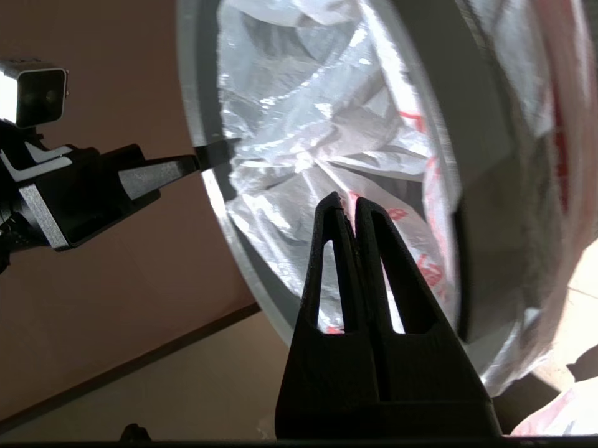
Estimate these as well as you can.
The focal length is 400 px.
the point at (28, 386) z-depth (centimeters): 64
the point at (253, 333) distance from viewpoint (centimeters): 82
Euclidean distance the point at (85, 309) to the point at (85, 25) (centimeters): 42
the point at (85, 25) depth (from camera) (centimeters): 56
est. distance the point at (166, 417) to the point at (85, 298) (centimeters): 24
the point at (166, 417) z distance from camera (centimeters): 69
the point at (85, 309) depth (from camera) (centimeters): 66
